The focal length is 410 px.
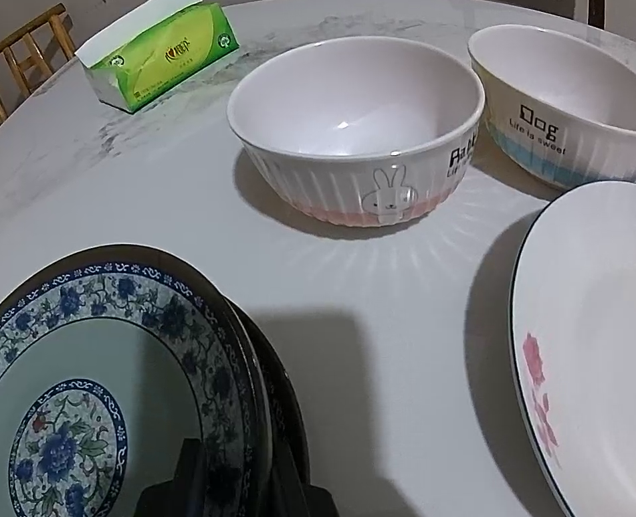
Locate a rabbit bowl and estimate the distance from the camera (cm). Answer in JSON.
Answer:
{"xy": [356, 131], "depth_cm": 22.6}

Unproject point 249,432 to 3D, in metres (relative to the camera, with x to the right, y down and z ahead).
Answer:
(-0.018, 0.048, 0.106)

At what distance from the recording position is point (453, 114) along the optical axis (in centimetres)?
19.0

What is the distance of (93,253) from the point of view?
0.534 ft

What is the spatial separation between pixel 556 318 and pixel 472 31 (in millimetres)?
323

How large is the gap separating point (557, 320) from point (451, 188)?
0.225ft

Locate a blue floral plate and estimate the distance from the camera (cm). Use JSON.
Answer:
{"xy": [105, 388], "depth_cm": 14.3}

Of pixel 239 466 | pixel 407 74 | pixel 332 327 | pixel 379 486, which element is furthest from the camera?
pixel 407 74

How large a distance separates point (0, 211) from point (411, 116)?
1.177 feet

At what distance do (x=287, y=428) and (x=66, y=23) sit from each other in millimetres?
1564

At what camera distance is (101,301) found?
0.520ft

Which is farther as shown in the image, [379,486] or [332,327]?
[332,327]

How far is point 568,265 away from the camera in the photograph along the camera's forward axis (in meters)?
0.152

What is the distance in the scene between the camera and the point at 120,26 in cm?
31.8

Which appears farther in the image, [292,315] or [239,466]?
[292,315]

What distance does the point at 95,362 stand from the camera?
0.150 metres

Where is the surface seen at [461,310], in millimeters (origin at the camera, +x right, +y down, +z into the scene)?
(61, 19, 165)

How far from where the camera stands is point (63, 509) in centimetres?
11.8

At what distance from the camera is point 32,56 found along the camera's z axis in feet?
3.367

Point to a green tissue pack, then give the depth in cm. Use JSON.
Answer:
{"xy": [165, 57], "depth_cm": 32.7}
